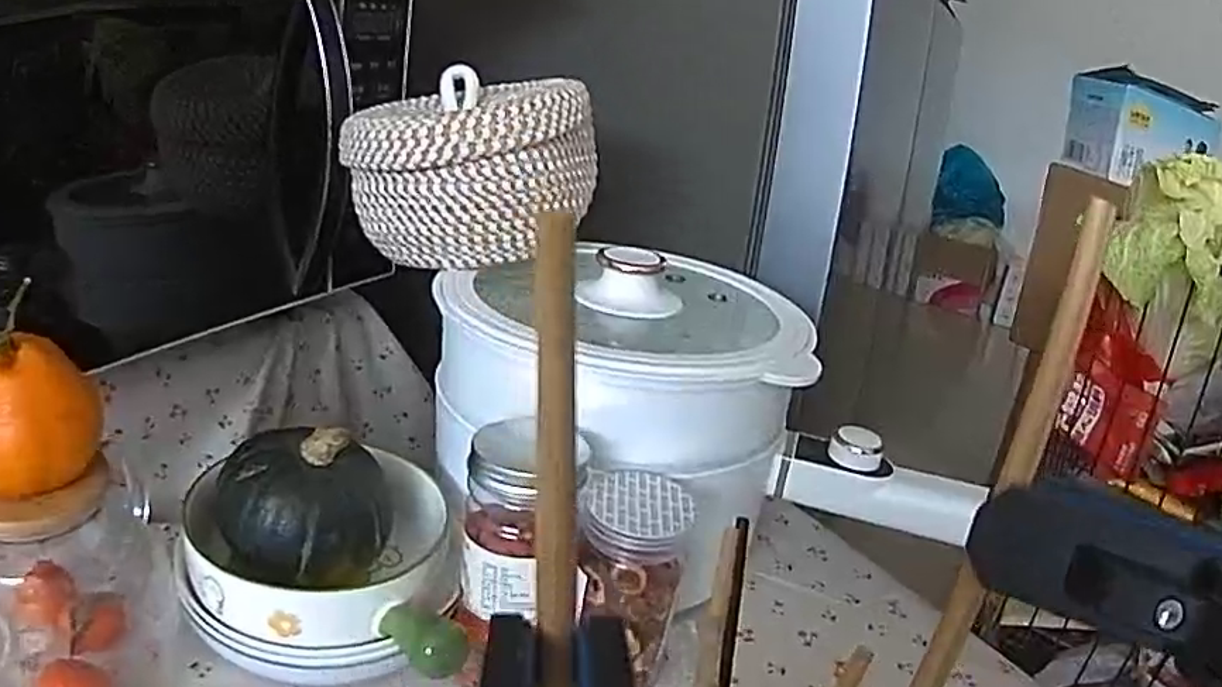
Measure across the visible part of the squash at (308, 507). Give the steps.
True size: about 9.7 cm
Edge pixels: (210, 507), (391, 507)
Apparent size = 391 - 210 = 181 px
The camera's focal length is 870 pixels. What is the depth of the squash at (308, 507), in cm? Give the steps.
Depth = focal length * true size / apparent size = 870 * 9.7 / 181 = 46.6 cm
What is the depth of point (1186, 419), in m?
0.494
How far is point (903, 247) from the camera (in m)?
1.179
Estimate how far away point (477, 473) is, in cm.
40.0
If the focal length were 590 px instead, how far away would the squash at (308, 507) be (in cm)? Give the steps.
Depth = focal length * true size / apparent size = 590 * 9.7 / 181 = 31.6 cm
